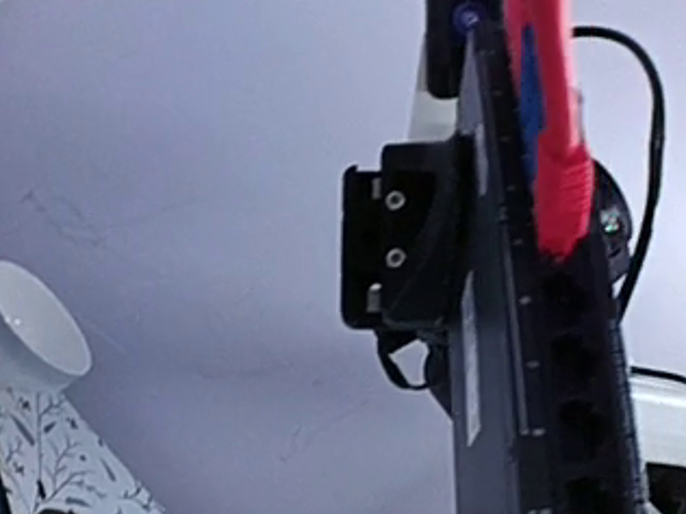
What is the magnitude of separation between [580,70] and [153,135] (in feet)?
1.463

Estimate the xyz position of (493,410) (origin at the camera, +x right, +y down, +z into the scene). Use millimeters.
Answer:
(32, 34, 155)

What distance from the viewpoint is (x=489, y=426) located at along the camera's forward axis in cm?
16.1

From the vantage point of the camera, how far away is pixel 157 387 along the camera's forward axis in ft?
2.393

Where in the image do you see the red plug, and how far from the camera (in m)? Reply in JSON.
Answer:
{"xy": [561, 191], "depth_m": 0.134}

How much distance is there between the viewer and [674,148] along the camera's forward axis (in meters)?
0.731

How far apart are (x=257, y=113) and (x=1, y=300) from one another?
1.006 feet

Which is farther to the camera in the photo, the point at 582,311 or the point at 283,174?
the point at 283,174

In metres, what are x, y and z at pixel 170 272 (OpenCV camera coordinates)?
(-0.172, 0.016, 0.725)

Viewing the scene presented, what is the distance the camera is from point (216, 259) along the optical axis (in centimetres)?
72.5

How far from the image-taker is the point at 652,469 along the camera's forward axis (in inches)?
20.57

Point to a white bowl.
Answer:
(24, 326)

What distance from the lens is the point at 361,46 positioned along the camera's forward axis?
71.9 cm

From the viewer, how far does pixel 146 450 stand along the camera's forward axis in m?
0.713

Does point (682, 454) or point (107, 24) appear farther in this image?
point (107, 24)

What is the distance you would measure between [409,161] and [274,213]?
1.545 ft

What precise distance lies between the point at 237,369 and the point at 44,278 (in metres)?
0.220

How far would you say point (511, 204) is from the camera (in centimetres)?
16.6

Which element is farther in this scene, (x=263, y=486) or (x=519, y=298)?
(x=263, y=486)
